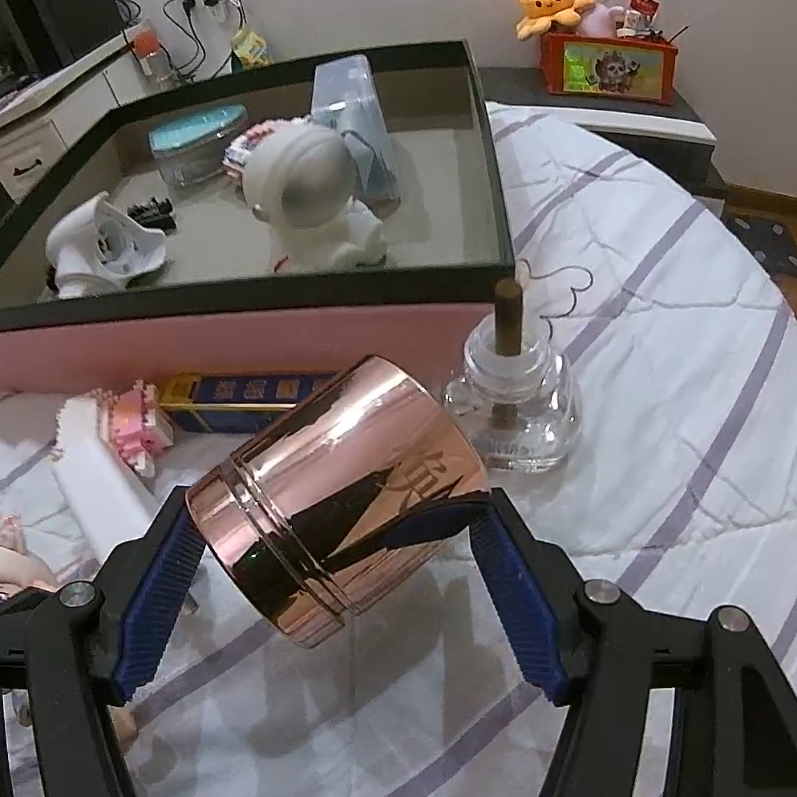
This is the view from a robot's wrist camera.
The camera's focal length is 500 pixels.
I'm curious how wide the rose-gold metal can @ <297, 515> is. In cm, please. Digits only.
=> 5.1
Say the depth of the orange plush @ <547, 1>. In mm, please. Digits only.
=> 799
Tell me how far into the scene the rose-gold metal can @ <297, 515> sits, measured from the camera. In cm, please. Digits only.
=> 8.7
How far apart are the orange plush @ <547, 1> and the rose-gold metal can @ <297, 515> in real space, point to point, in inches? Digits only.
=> 47.7
